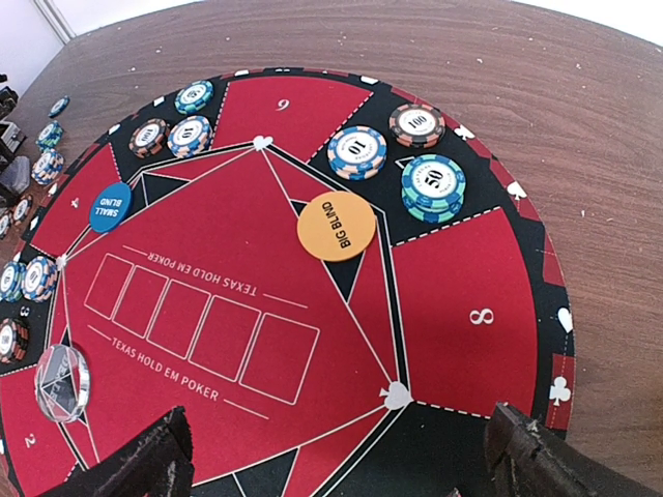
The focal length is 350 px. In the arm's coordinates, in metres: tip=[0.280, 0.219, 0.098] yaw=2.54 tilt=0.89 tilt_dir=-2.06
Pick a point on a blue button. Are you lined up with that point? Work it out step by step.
Blue button: pixel (111, 206)
Going straight down, the gripper lands at: (365, 423)
Offset right in the picture: about -0.204 m
Offset up in the picture: about 0.154 m
Picture right, in the arm's axes = (cos(yaw), sin(yaw)) = (cos(2.54), sin(2.54)) = (-0.824, 0.566)
Picture up, in the arm's axes = (-sin(yaw), cos(yaw)) = (-0.566, -0.824)
Move = offset right * picture right + offset up * picture up = -0.204 * (-0.824, 0.566) + 0.154 * (-0.566, -0.824) = (0.081, -0.242) m
Goal = tip + move = (0.280, 0.219) + (0.081, -0.242) = (0.361, -0.023) m
Length of the move = sqrt(0.081^2 + (-0.242)^2) = 0.255 m
Lined up (within 0.02 m)? 0.255 >= 0.02, so no
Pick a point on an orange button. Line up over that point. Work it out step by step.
Orange button: pixel (336, 227)
Going straight down, the gripper lands at: (365, 423)
Offset right in the picture: about -0.013 m
Offset up in the picture: about 0.115 m
Picture right, in the arm's axes = (cos(yaw), sin(yaw)) = (cos(2.54), sin(2.54)) = (-0.824, 0.566)
Picture up, in the arm's axes = (-sin(yaw), cos(yaw)) = (-0.566, -0.824)
Move = offset right * picture right + offset up * picture up = -0.013 * (-0.824, 0.566) + 0.115 * (-0.566, -0.824) = (-0.054, -0.102) m
Goal = tip + move = (0.280, 0.219) + (-0.054, -0.102) = (0.226, 0.117) m
Length of the move = sqrt((-0.054)^2 + (-0.102)^2) = 0.115 m
Lined up before the move (within 0.02 m)? 0.115 >= 0.02, so no
